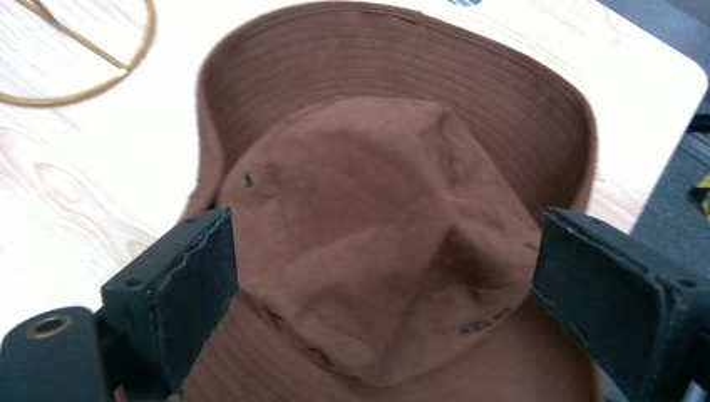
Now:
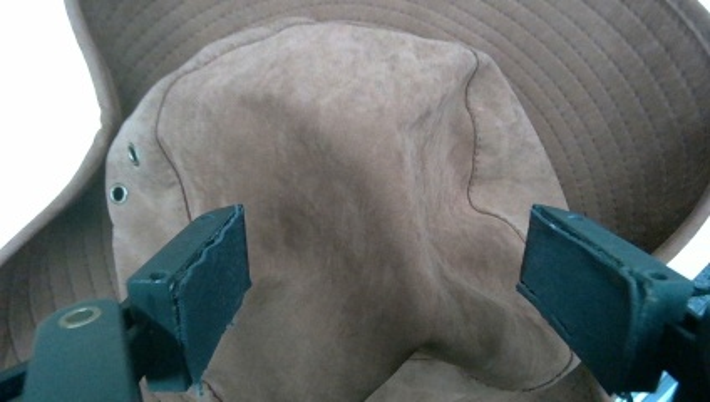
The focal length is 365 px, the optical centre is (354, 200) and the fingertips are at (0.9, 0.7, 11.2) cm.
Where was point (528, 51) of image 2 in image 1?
[471, 111]
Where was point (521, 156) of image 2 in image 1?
[480, 167]
